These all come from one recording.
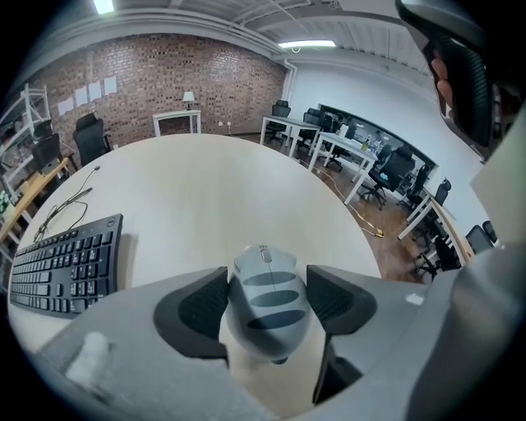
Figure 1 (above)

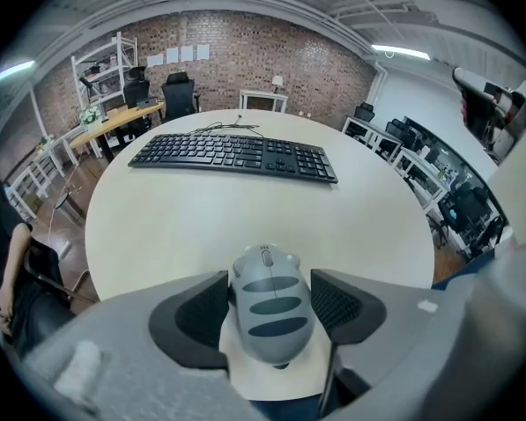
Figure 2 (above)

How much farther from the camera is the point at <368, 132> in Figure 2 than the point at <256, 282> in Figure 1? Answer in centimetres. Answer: 226.9 centimeters
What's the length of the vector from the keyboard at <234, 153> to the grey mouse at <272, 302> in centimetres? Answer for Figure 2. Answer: 24.3 centimeters
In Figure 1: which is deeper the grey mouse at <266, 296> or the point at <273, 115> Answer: The point at <273, 115>
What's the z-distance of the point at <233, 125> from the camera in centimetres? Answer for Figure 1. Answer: 287.7 centimeters
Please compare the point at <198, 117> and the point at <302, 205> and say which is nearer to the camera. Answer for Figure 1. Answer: The point at <302, 205>
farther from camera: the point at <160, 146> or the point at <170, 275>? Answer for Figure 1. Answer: The point at <160, 146>
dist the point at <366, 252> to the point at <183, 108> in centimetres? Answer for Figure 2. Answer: 258.8 centimeters
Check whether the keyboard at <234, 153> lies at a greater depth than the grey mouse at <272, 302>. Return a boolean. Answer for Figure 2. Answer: True
